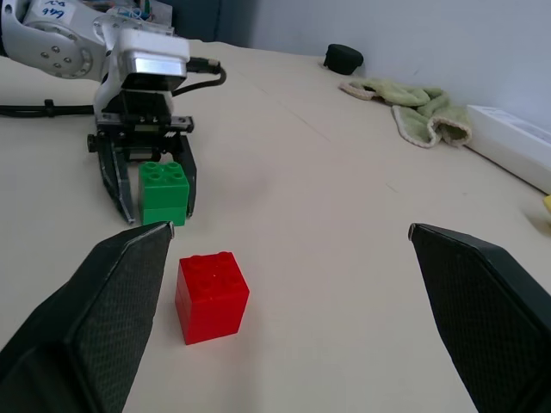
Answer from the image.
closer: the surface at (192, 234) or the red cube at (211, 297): The red cube at (211, 297).
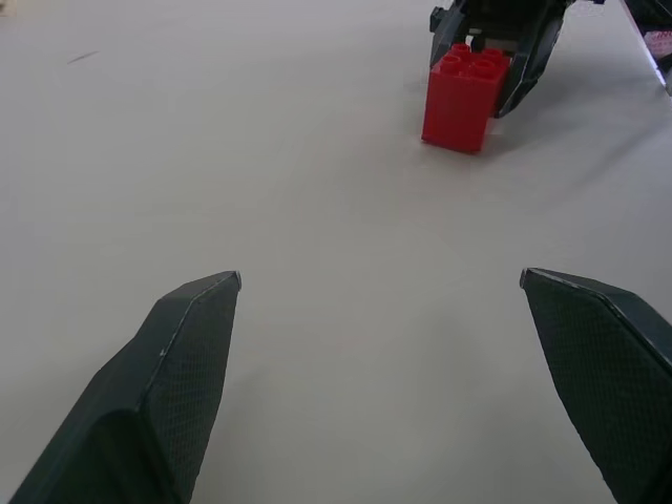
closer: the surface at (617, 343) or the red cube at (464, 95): The surface at (617, 343).
